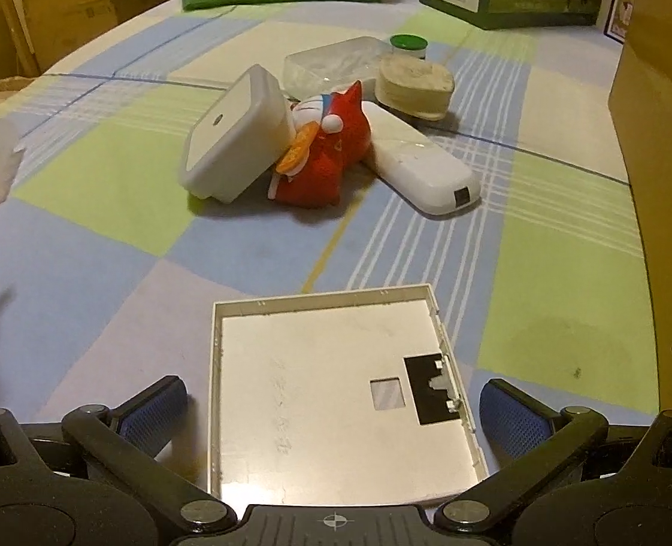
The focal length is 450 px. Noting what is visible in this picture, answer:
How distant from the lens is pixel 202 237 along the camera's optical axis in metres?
0.21

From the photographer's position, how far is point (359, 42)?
1.046ft

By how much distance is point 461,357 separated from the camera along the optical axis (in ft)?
0.55

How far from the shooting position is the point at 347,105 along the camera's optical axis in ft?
0.72

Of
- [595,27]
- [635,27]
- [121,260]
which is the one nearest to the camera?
[121,260]

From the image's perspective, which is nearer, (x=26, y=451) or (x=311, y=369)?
(x=26, y=451)

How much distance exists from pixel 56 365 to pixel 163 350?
5.1 cm

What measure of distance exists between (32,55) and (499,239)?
4.933 ft

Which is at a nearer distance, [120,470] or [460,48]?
[120,470]

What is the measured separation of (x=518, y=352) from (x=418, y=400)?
48 mm

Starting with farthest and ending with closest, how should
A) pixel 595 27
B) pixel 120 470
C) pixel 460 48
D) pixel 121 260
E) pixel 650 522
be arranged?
pixel 595 27, pixel 460 48, pixel 121 260, pixel 120 470, pixel 650 522

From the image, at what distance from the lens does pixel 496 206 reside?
0.23 m

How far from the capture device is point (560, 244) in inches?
8.35

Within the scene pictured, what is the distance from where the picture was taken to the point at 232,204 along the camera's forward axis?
0.749 feet

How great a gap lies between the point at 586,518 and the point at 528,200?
0.21 meters

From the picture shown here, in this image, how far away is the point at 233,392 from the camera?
6.15 inches

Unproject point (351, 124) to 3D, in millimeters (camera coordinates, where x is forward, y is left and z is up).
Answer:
(217, -8, 74)

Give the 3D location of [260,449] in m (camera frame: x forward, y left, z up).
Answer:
(0.142, 0.025, -0.060)

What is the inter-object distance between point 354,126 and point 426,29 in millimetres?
301

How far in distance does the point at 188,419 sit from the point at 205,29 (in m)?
0.45

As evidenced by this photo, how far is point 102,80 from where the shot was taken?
36.2 centimetres

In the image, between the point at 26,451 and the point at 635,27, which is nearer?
the point at 26,451

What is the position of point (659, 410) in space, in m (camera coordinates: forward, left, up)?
(0.145, -0.135, -0.057)
